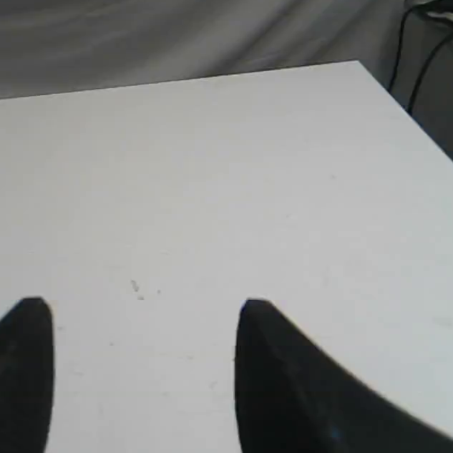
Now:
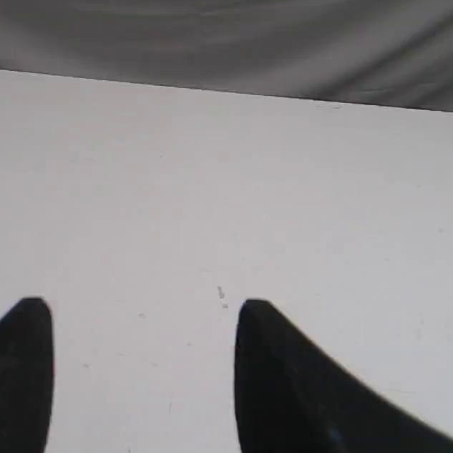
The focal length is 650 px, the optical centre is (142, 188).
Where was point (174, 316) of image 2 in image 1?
[92, 320]
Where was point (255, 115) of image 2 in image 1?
[145, 105]
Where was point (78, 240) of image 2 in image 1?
out of view
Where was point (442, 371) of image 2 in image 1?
[351, 312]
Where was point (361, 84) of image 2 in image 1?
[256, 51]
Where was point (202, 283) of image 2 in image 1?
[115, 281]
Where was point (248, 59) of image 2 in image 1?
[142, 50]
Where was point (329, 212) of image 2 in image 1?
[228, 184]
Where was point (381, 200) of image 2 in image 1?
[274, 161]
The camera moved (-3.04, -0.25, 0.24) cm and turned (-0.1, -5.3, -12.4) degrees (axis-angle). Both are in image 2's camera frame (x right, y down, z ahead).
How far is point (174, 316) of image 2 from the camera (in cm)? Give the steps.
Match in image 1: (92, 320)
Lens distortion: small
With the camera's turn undone = (92, 320) rotated by (0.1, 5.3, 12.4) degrees = (125, 311)
Shift in x = 125 - 174 = -49 px
Pixels from centre = 125 - 142 = -17 px
Depth = (focal length * move right - pixels from centre * move ahead) / shift = (650 * (-3.04) - (-17) * 0.24) / (-49) = (-1976 - (-4.08)) / (-49) = -1971.92 / (-49) = 40.2 cm
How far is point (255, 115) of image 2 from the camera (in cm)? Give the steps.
Match in image 1: (145, 105)
Lens distortion: small
With the camera's turn undone = (145, 105) rotated by (0.1, 5.3, 12.4) degrees = (223, 112)
Shift in x = 223 - 255 = -32 px
Pixels from centre = 223 - 142 = 81 px
Depth = (focal length * move right - pixels from centre * move ahead) / shift = (650 * (-3.04) - 81 * 0.24) / (-32) = (-1976 - 19.44) / (-32) = -1995.44 / (-32) = 62.4 cm
